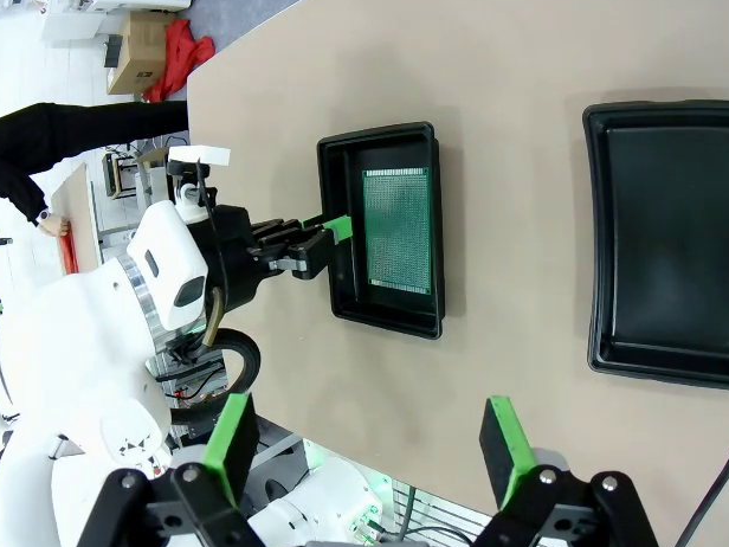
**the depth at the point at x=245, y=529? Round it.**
0.07 m.

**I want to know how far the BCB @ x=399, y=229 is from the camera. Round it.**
0.41 m.

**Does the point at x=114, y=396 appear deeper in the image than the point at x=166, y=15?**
No.

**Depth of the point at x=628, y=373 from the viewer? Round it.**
0.26 m.

